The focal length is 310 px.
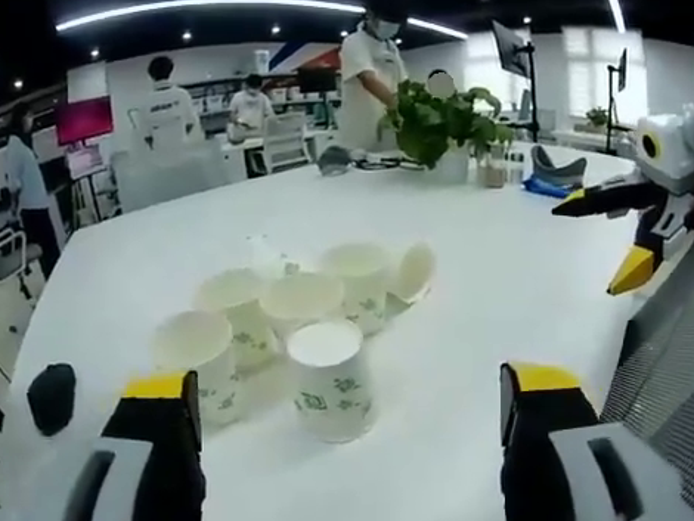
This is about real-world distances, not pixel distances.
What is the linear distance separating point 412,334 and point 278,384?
0.153 meters

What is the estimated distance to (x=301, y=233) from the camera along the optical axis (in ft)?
2.053

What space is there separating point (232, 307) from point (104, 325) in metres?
0.299

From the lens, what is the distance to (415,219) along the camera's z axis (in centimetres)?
64.0

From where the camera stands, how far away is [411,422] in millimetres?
236

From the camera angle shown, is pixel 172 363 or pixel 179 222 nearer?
pixel 172 363

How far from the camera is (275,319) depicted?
0.249 m

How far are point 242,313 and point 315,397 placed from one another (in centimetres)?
10.7

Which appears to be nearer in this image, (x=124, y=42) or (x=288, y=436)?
(x=288, y=436)

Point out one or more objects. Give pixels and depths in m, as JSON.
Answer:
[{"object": "potted plant", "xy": [443, 123], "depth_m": 0.754}, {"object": "white table", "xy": [502, 300], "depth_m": 0.365}]

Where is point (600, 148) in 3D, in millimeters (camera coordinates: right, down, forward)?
(2723, -1100, 2370)

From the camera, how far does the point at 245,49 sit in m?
4.732

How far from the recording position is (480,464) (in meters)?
0.186

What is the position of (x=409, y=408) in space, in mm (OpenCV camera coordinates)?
(54, 130, 249)

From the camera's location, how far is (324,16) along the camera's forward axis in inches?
170.92

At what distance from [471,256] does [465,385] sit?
264mm

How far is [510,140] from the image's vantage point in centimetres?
77.0

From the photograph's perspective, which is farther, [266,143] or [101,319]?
[266,143]
